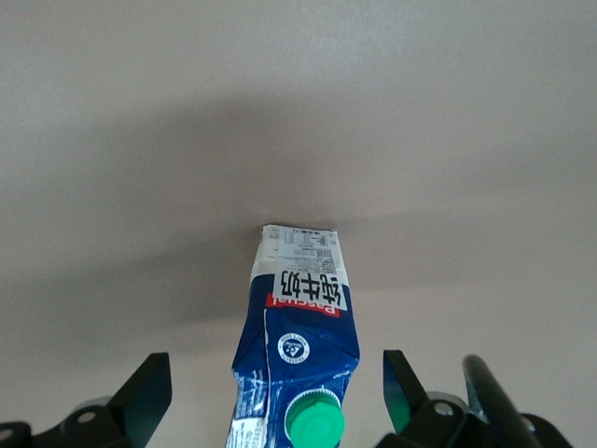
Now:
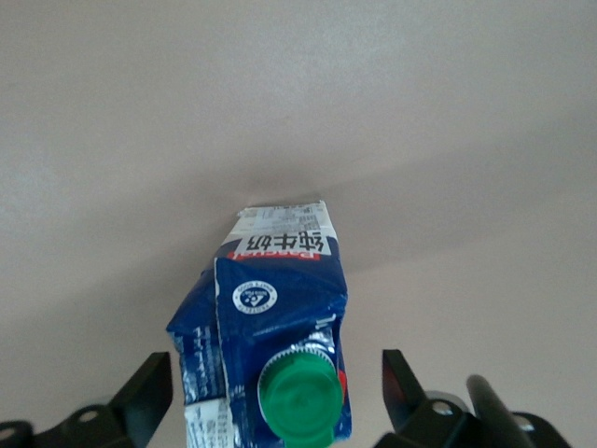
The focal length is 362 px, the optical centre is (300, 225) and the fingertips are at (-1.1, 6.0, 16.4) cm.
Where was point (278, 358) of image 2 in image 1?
[303, 395]
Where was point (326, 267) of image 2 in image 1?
[343, 325]
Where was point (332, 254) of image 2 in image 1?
[347, 308]
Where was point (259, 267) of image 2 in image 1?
[295, 318]
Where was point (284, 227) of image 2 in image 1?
[305, 261]
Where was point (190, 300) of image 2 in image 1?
[248, 345]
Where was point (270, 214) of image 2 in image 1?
[290, 238]
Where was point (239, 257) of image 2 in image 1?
[278, 303]
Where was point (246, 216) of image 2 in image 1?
[270, 236]
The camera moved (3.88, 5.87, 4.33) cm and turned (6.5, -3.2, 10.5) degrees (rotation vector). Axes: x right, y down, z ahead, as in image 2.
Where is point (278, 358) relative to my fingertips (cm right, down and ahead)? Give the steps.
Same point in image 1: (303, 395)
Lens distortion: small
Corrected for the turn = (303, 395) rotated by (-6.5, 3.2, -10.5) degrees = (361, 443)
Parallax in y = 443 - 358 = 85 px
Pixels from centre = 443 - 225 = 218 px
Depth = (focal length × move down - pixels from centre × move ahead) / parallax = (362 × 5.87 - 218 × 4.33) / 85 = (2124.94 - 943.94) / 85 = 1181 / 85 = 13.9 cm
Right of the camera = (x - centre x) × depth / focal length = (278 - 300) × 13.9 / 362 = -0.8 cm
Down from the camera = (y - centre y) × depth / focal length = (358 - 225) × 13.9 / 362 = 5.1 cm
Offset = (right, down, depth) - fingertips = (-0.8, 5.1, 13.9) - (-1.1, 6.0, 16.4) = (0.3, -0.9, -2.5) cm
Between the fingers? maybe
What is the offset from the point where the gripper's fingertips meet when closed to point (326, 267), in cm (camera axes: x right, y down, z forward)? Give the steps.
Same point in image 1: (343, 325)
Lens distortion: small
Corrected for the turn = (343, 325) rotated by (-6.5, 3.2, -10.5) degrees = (388, 360)
Parallax in y = 360 - 267 = 93 px
Pixels from centre = 360 - 225 = 135 px
Depth = (focal length × move down - pixels from centre × move ahead) / parallax = (362 × 5.87 - 135 × 4.33) / 93 = (2124.94 - 584.55) / 93 = 1540.39 / 93 = 16.6 cm
Right of the camera = (x - centre x) × depth / focal length = (326 - 300) × 16.6 / 362 = 1.2 cm
Down from the camera = (y - centre y) × depth / focal length = (267 - 225) × 16.6 / 362 = 1.9 cm
Offset = (right, down, depth) - fingertips = (1.2, 1.9, 16.6) - (-1.1, 6.0, 16.4) = (2.3, -4.1, 0.2) cm
Between the fingers? no
